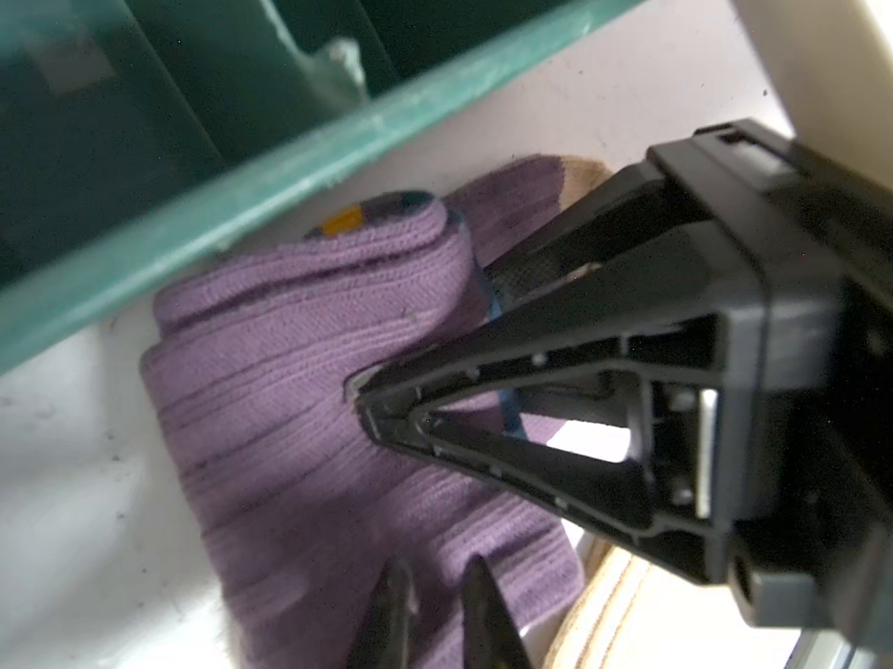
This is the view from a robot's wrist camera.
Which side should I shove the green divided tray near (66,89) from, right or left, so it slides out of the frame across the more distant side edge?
left
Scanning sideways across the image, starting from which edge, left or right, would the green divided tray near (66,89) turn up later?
right
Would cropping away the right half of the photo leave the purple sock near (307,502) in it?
yes
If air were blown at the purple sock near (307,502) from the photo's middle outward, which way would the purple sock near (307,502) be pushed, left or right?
left
